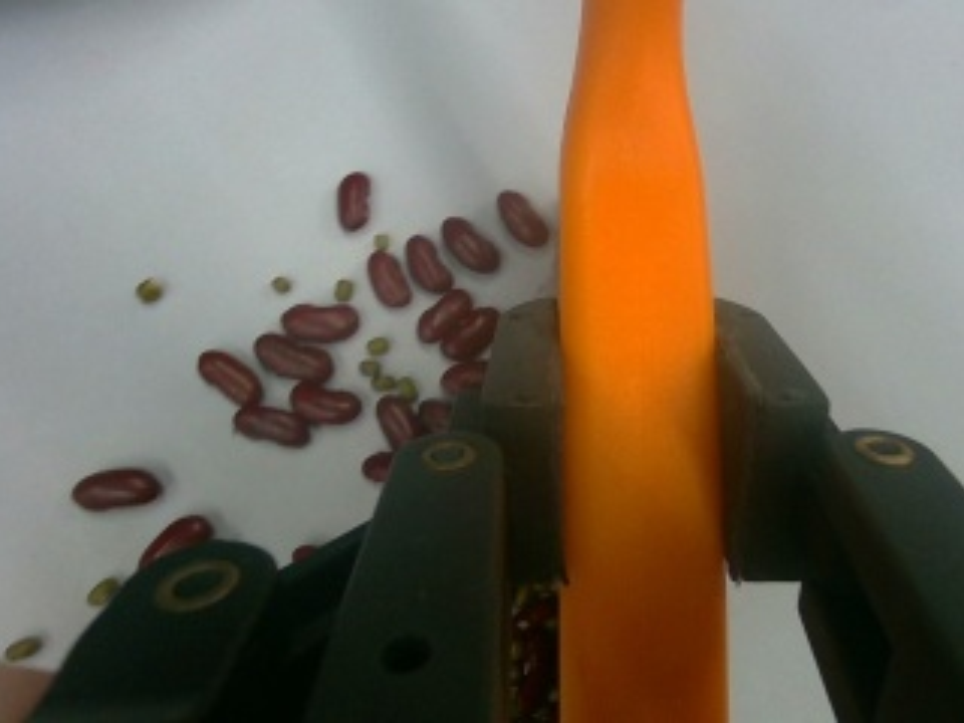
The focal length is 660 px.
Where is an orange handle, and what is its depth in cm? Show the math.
Location: (643, 597)
Endpoints: (564, 361), (712, 361)
Span in the image = 712 − 564 = 148 px
Real span ≈ 2.0 cm
Distance from the camera = focal length × real span ÷ span in the image = 660 × 2.0 ÷ 148 = 8.9 cm
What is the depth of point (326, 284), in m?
0.15
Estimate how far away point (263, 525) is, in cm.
14.2
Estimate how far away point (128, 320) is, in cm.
14.5
